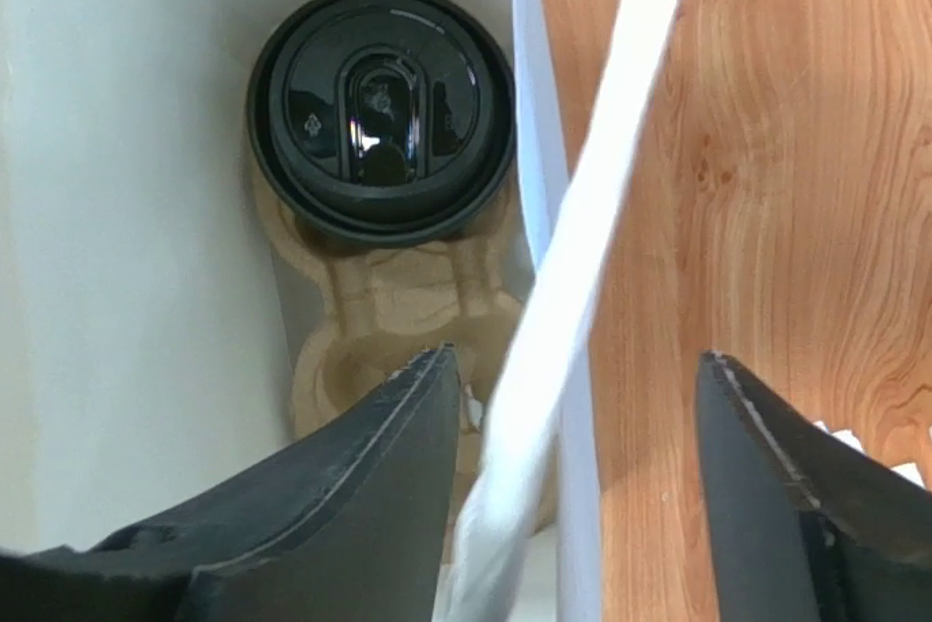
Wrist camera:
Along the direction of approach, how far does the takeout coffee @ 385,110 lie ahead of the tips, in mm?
152 mm or so.

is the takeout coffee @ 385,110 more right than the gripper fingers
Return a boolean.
false

